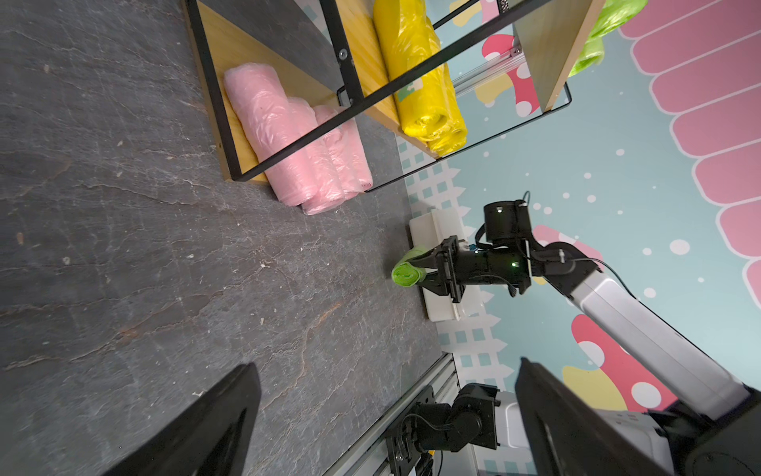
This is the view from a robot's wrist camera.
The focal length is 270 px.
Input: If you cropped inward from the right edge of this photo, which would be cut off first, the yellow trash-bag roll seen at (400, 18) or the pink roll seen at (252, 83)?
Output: The yellow trash-bag roll.
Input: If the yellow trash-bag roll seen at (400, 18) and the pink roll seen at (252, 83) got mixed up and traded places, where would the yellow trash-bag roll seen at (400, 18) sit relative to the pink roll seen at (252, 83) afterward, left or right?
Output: Left.
